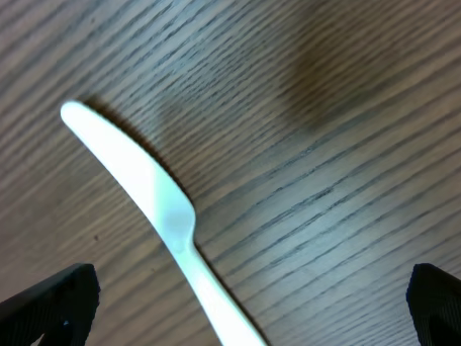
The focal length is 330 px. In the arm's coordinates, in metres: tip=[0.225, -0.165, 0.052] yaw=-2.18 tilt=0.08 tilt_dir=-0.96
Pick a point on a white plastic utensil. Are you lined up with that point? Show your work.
White plastic utensil: at (151, 187)
Where the gripper would land: (244, 190)
Gap right in the picture: about -0.043 m
Gap up in the picture: about 0.002 m
Picture right, in the arm's axes = (cos(yaw), sin(yaw)) = (cos(-2.18), sin(-2.18)) = (-0.572, -0.820)
Picture up, in the arm's axes = (-sin(yaw), cos(yaw)) = (0.820, -0.572)
Move = gap right * picture right + gap up * picture up = -0.043 * (-0.572, -0.820) + 0.002 * (0.820, -0.572) = (0.026, 0.034) m
New position = tip + move = (0.225, -0.165) + (0.026, 0.034) = (0.251, -0.131) m
Distance to move = sqrt(0.026^2 + 0.034^2) = 0.043 m
Lined up (within 0.02 m)? 0.043 >= 0.02, so no
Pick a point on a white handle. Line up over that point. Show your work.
White handle: at (234, 327)
Where the gripper would land: (244, 190)
Gap right in the picture: about -0.006 m
Gap up in the picture: about -0.081 m
Picture right, in the arm's axes = (cos(yaw), sin(yaw)) = (cos(-2.18), sin(-2.18)) = (-0.572, -0.820)
Picture up, in the arm's axes = (-sin(yaw), cos(yaw)) = (0.820, -0.572)
Move = gap right * picture right + gap up * picture up = -0.006 * (-0.572, -0.820) + (-0.081) * (0.820, -0.572) = (-0.063, 0.051) m
New position = tip + move = (0.225, -0.165) + (-0.063, 0.051) = (0.162, -0.114) m
Distance to move = sqrt((-0.063)^2 + 0.051^2) = 0.081 m
Lined up already (within 0.02 m)? 0.081 >= 0.02, so no
